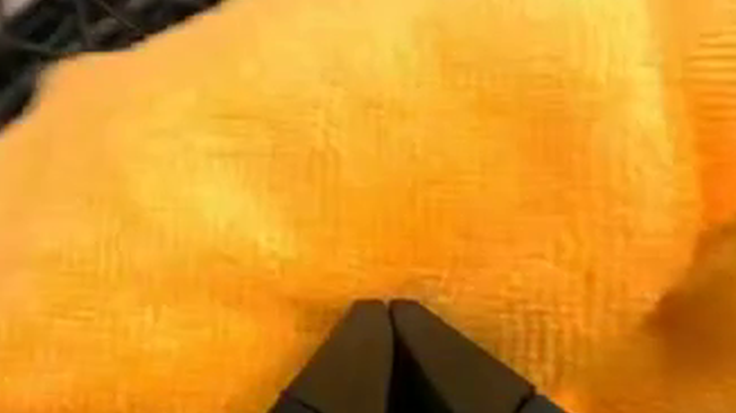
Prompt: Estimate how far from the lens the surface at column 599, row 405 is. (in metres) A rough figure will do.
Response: 0.12 meters.

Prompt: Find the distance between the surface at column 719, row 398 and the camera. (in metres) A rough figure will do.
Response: 0.12 meters.

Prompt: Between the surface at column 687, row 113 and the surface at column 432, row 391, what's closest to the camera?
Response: The surface at column 432, row 391.

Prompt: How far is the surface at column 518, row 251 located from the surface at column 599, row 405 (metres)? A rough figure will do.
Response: 0.03 meters.

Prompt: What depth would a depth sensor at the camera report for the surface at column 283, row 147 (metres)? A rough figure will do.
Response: 0.12 meters.

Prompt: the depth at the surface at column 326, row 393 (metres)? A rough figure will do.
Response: 0.07 meters.

